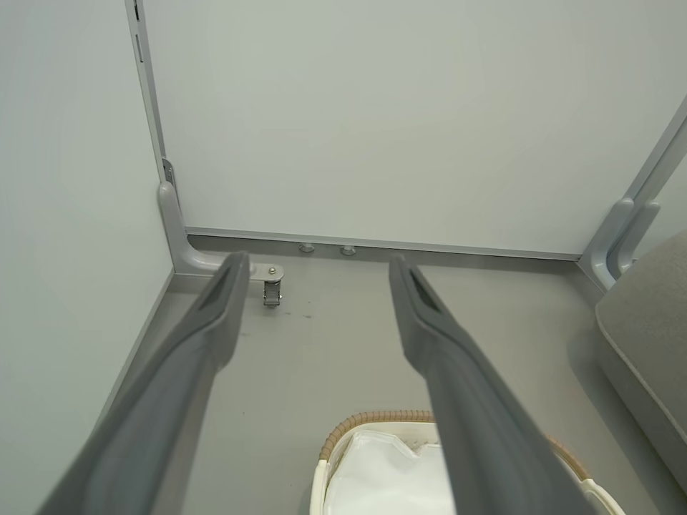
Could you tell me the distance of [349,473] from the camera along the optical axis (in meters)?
0.412

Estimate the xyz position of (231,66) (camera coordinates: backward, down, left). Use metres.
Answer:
(-0.540, -0.312, 0.181)

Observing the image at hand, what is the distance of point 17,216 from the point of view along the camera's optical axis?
0.258m

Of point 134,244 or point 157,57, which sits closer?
point 134,244

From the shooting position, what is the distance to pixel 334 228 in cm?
76.5

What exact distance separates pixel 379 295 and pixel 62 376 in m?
0.578

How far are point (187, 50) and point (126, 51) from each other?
142 mm

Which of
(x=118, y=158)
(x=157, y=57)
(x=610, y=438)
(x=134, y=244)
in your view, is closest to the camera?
(x=118, y=158)

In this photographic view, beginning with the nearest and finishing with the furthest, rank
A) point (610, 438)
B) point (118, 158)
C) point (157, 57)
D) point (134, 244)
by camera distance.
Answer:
point (118, 158), point (134, 244), point (157, 57), point (610, 438)

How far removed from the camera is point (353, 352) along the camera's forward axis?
0.653m

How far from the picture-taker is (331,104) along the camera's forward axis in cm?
59.8

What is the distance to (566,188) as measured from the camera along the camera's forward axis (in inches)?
29.57

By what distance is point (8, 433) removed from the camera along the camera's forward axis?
26.6 centimetres

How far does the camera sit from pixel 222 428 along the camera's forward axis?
0.512 m

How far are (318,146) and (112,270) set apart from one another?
40.4 centimetres

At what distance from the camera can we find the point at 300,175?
67.8 centimetres

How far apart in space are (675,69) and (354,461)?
0.821 meters

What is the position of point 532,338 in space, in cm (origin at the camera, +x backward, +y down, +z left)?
(-74.5, 16.4, -38.1)

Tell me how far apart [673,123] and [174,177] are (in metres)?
0.956

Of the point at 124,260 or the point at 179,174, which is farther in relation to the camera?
the point at 179,174

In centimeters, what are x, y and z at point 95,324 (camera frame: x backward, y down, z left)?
(-39.1, 8.1, 29.7)

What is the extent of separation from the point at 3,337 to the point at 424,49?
2.122 feet

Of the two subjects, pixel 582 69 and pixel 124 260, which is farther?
pixel 582 69
